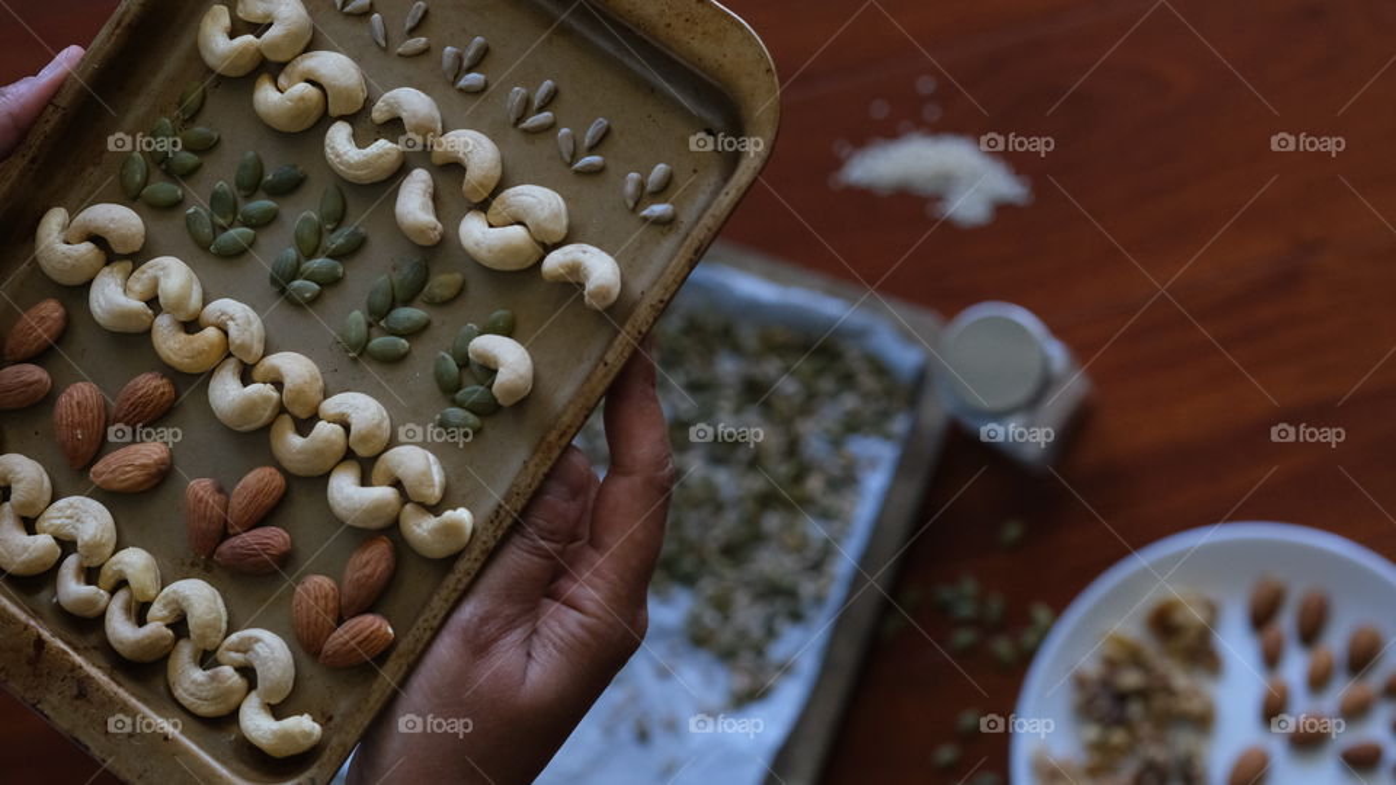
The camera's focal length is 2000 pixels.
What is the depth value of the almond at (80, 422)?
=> approximately 53.5 centimetres
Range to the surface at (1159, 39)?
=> approximately 66.1 centimetres
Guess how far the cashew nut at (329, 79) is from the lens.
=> approximately 53.9 centimetres
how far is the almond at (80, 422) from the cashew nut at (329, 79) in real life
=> approximately 11.3 centimetres
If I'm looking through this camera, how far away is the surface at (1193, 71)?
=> approximately 65.8 centimetres
